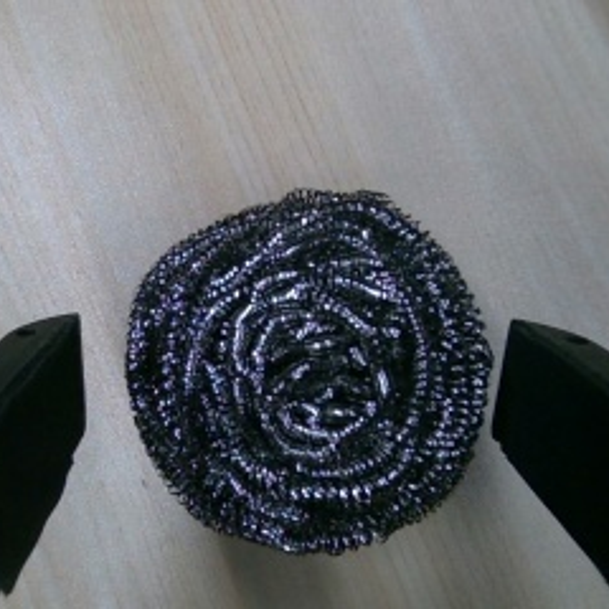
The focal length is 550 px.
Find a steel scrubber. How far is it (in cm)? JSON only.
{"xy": [310, 371], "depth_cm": 8.1}
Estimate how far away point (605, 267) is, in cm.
11.2
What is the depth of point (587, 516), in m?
0.069
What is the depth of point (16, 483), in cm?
7.0
